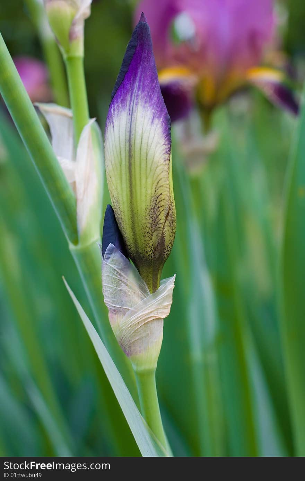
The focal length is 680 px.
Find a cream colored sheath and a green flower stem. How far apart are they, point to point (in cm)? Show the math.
Cream colored sheath: pixel (135, 309), depth ≈ 18.5 cm
Green flower stem: pixel (99, 309), depth ≈ 19.7 cm
Gap across the image ≈ 1.1 cm
Depth gap = 19.7 − 18.5 = 1.2 cm
Distance = √(gap across the image² + depth gap²) = √(1.1² + 1.2²) = 1.6 cm
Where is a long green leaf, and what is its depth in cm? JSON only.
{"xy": [121, 390], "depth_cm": 18.5}
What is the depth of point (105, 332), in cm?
20.1
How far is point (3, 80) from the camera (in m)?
0.171
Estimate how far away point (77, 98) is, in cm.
19.9
